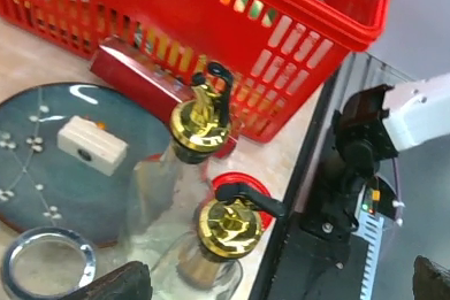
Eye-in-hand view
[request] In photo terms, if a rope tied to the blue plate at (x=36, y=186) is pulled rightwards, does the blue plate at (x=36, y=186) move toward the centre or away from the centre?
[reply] Toward the centre.
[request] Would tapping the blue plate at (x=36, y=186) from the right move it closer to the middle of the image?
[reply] No.
